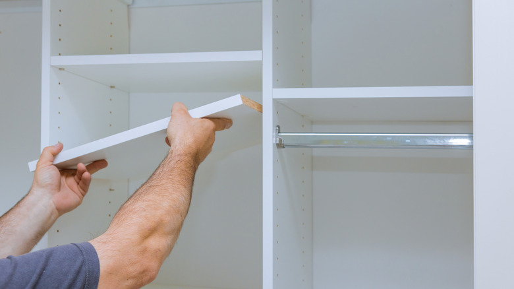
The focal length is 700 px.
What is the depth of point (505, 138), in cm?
123.8
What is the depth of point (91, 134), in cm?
190.2
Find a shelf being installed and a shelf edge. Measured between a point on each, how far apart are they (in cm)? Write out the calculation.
Shelf being installed: pixel (153, 136), depth ≈ 160.4 cm
Shelf edge: pixel (157, 58), depth ≈ 167.3 cm
Difference across the image ≈ 18.8 cm
Depth difference = 167.3 − 160.4 = 6.9 cm
Straight-line distance = √(difference across the image² + depth difference²) = √(18.8² + 6.9²) = 20.0 cm
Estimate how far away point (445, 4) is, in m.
1.998
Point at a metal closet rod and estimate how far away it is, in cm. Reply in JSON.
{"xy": [371, 139], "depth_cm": 163.4}
